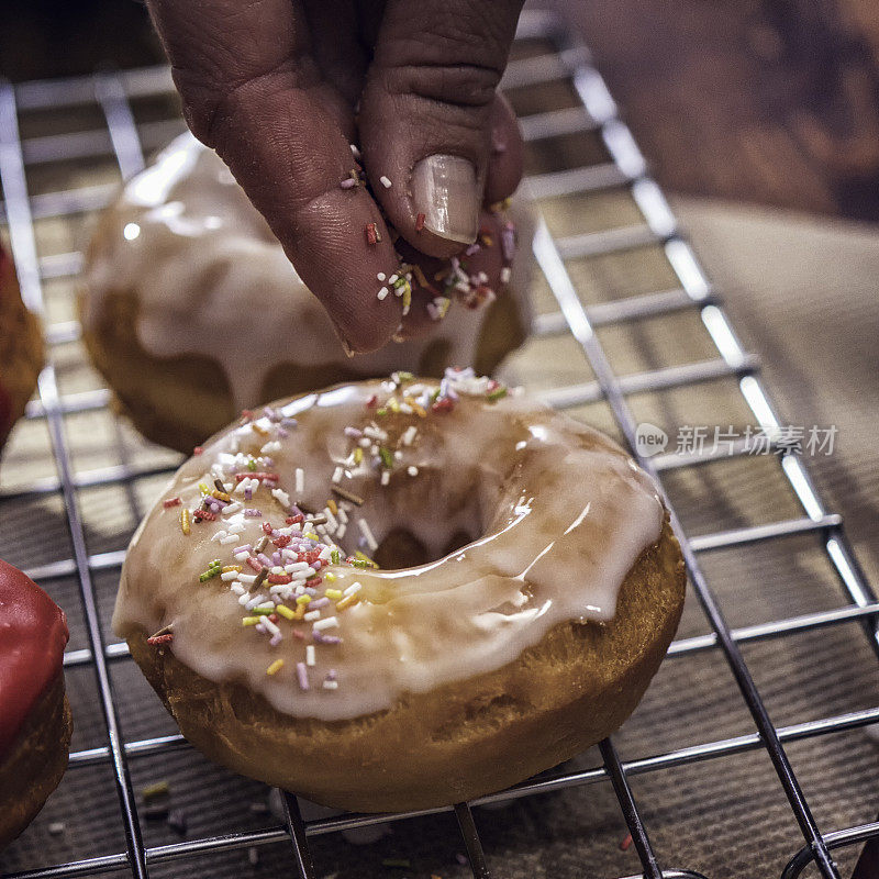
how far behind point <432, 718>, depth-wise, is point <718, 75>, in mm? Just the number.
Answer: 205
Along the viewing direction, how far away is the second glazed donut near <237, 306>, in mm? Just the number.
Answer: 335
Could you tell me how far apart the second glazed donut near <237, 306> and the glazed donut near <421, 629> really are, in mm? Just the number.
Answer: 86
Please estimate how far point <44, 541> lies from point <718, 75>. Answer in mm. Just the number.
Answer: 232
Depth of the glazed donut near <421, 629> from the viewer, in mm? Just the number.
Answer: 278
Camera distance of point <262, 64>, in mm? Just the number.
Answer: 288
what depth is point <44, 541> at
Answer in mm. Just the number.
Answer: 351
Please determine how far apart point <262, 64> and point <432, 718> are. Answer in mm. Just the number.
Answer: 107
